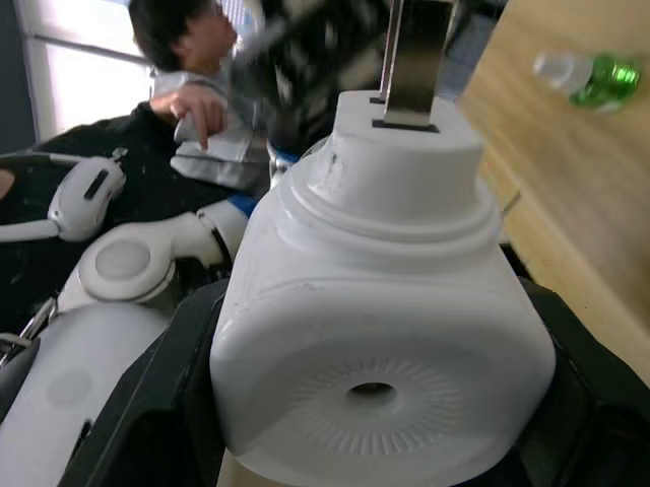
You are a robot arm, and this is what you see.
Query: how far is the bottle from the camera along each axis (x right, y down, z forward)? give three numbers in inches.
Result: (9.3, -5.4, 13.1)
